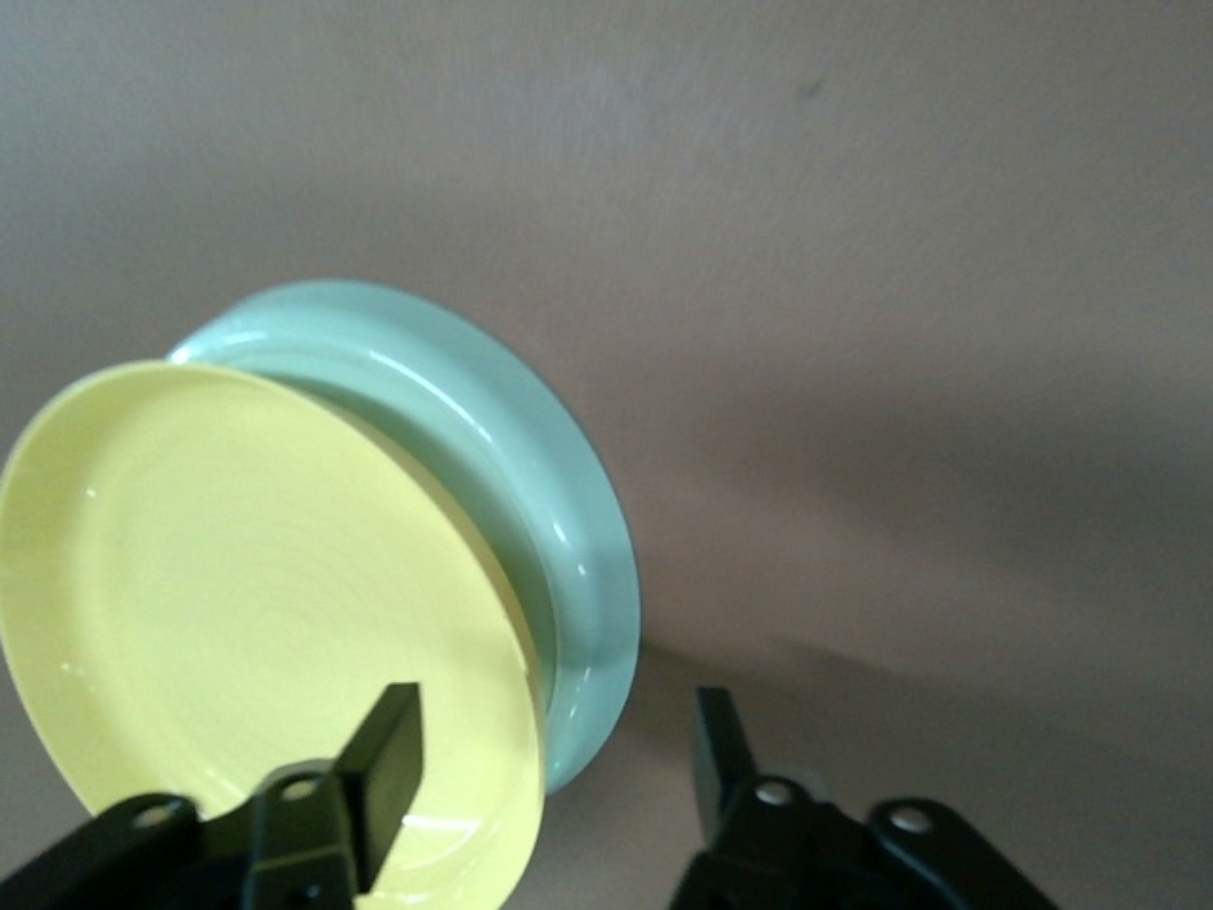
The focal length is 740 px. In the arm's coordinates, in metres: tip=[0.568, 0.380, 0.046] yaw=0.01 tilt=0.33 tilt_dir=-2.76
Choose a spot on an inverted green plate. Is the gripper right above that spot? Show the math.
Inverted green plate: at (561, 503)
Going straight down, the gripper lands at: (613, 643)
Error right in the image ≈ -0.013 m
Error up in the image ≈ 0.040 m
Image right, in the arm's axes = (cos(yaw), sin(yaw)) = (cos(0.01), sin(0.01)) = (1.000, 0.010)
Image up, in the arm's axes = (-sin(yaw), cos(yaw)) = (-0.010, 1.000)
Move = error right × image right + error up × image up = -0.013 × (1.000, 0.010) + 0.040 × (-0.010, 1.000) = (-0.013, 0.040) m
Target = tip + move = (0.568, 0.380) + (-0.013, 0.040) = (0.555, 0.420) m
Distance to move = √((-0.013)² + 0.040²) = 0.042 m
Lined up (within 0.02 m)? 0.042 ≥ 0.02, so no
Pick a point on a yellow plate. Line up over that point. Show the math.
Yellow plate: at (247, 607)
Going straight down, the gripper lands at: (613, 643)
Error right in the image ≈ -0.115 m
Error up in the image ≈ 0.000 m
Image right, in the arm's axes = (cos(yaw), sin(yaw)) = (cos(0.01), sin(0.01)) = (1.000, 0.010)
Image up, in the arm's axes = (-sin(yaw), cos(yaw)) = (-0.010, 1.000)
Move = error right × image right + error up × image up = -0.115 × (1.000, 0.010) + 0.000 × (-0.010, 1.000) = (-0.115, -0.001) m
Target = tip + move = (0.568, 0.380) + (-0.115, -0.001) = (0.453, 0.379) m
Distance to move = √((-0.115)² + (-0.001)²) = 0.115 m
Lined up already (within 0.02 m)? 0.115 ≥ 0.02, so no
